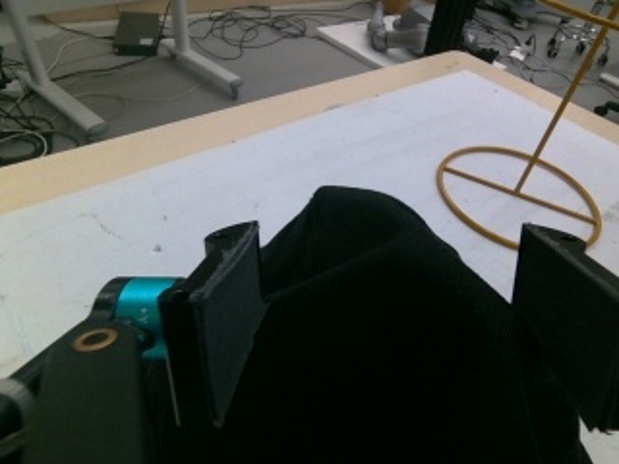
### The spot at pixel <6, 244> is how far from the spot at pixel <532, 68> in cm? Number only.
265.1

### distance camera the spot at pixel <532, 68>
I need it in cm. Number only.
228.2

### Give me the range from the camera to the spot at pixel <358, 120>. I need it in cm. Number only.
47.1

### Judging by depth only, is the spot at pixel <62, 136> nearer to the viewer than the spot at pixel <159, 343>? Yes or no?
No

